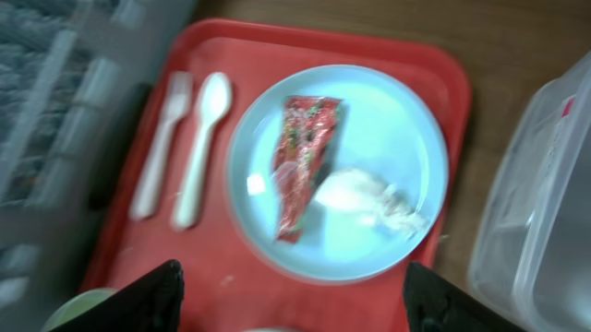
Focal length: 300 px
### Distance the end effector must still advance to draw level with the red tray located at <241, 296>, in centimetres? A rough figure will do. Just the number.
12

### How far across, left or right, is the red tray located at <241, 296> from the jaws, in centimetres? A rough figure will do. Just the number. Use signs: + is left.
5

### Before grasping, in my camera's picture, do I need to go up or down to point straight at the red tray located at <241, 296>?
down

